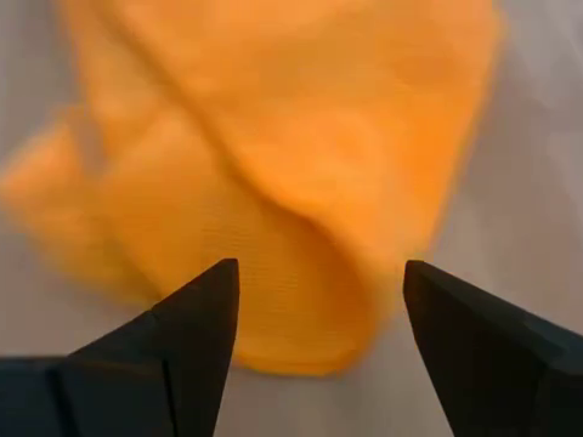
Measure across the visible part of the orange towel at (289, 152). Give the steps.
Real size ≈ 15.7 cm
Edges: (79, 72), (440, 210)
Size in the image = √((440 - 79)² + (210 - 72)²) = 386 px
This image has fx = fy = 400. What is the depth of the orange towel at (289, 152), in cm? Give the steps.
Distance from the camera = focal length × real size / size in the image = 400 × 15.7 / 386 = 16.3 cm
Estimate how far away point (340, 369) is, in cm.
13.3
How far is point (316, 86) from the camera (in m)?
0.165
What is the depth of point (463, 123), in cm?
17.2
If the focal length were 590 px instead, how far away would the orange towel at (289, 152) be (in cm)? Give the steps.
Distance from the camera = focal length × real size / size in the image = 590 × 15.7 / 386 = 24.0 cm
